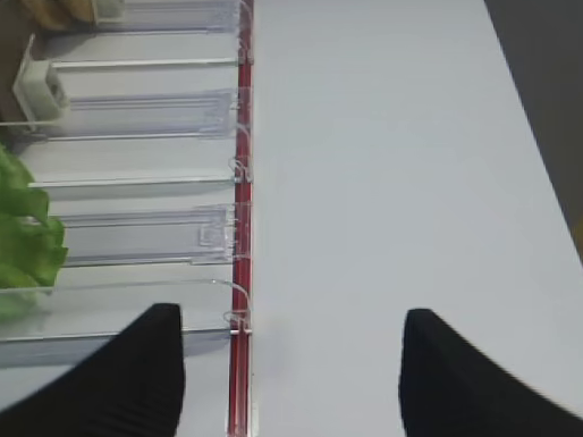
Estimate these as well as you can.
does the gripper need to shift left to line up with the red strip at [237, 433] Yes
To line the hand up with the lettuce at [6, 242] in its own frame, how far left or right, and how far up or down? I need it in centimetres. The alignment correction needed for the lettuce at [6, 242] in the gripper's frame is 14.5 cm to the left and 4.5 cm down.
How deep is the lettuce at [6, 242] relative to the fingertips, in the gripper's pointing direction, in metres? Along the tool axis, the lettuce at [6, 242] sits beyond the tool tip by 0.151 m.
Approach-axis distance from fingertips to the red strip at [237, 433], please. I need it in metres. Looking down the gripper's axis, the fingertips are behind the red strip at [237, 433] by 0.115 m.
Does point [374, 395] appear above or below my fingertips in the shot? Point [374, 395] appears below the fingertips in the shot.
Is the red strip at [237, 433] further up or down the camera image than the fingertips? In the camera image, the red strip at [237, 433] appears further down.
